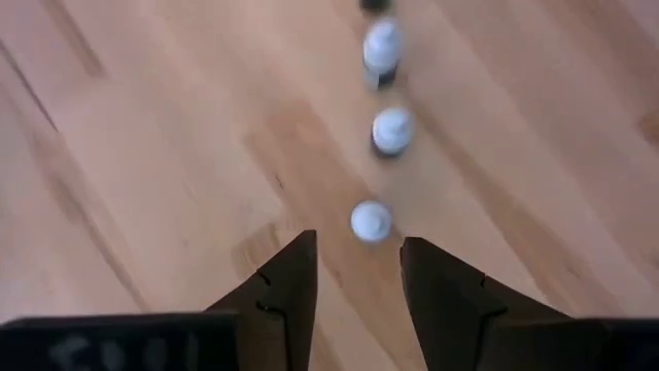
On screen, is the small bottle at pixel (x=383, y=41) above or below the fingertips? above
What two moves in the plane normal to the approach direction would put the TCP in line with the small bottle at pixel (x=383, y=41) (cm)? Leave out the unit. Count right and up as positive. [+1.2, +6.6]
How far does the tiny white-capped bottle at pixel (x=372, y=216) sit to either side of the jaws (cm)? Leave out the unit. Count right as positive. +0.7
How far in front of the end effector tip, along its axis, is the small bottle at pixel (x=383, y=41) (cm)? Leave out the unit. 6.2
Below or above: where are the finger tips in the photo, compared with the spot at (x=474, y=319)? above
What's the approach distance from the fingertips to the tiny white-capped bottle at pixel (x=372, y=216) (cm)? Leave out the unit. 3.2
